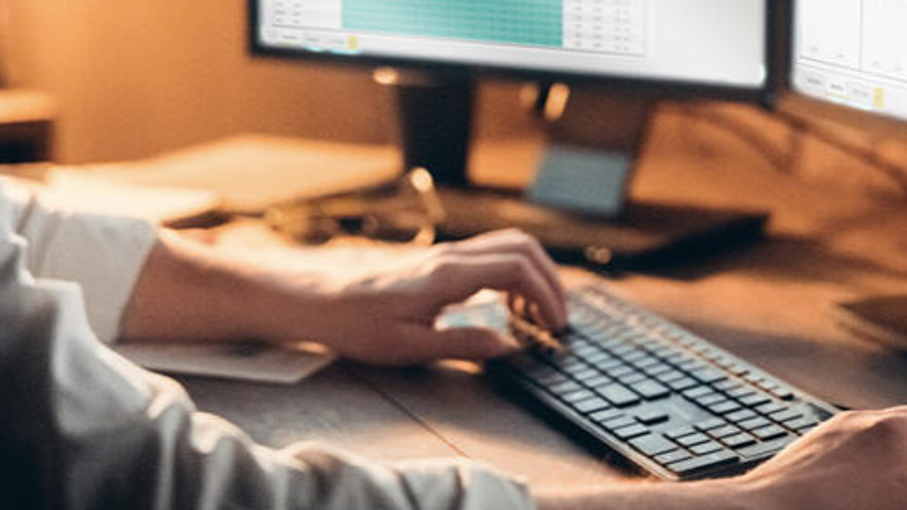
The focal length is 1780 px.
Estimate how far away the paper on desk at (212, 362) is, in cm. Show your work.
Edges: (117, 350), (333, 361)
Physical size ≈ 15.7 cm
Size in the image = √((333 - 117)² + (361 - 350)²) = 216 px
Depth = focal length · physical size / size in the image = 1780 · 15.7 / 216 = 129.4 cm
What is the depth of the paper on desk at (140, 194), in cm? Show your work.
Edges: (38, 181), (218, 210)
Physical size ≈ 17.5 cm
Size in the image = √((218 - 38)² + (210 - 181)²) = 182 px
Depth = focal length · physical size / size in the image = 1780 · 17.5 / 182 = 171.2 cm
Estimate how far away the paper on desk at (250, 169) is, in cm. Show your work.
Edges: (95, 169), (402, 169)
Physical size ≈ 32.1 cm
Size in the image = 402 - 95 = 307 px
Depth = focal length · physical size / size in the image = 1780 · 32.1 / 307 = 186.1 cm
